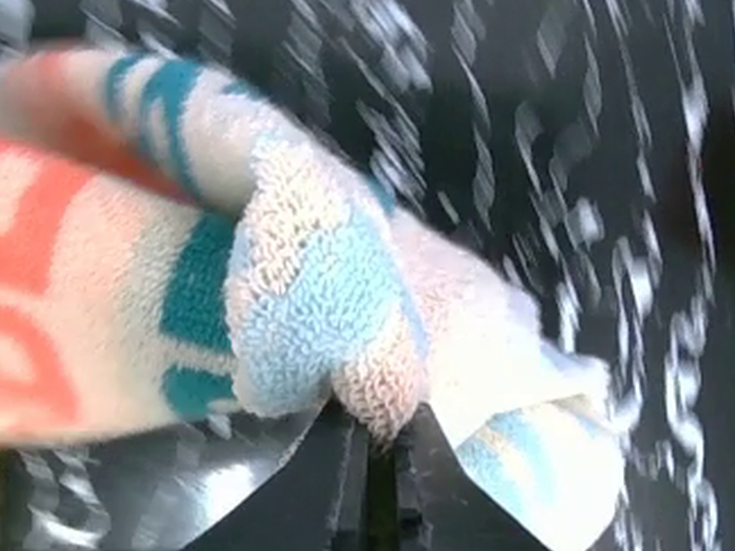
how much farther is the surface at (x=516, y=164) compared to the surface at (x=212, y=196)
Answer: 0.315 metres
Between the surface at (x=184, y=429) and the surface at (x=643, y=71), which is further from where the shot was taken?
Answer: The surface at (x=643, y=71)
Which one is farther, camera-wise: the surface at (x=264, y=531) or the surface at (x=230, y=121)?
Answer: The surface at (x=230, y=121)
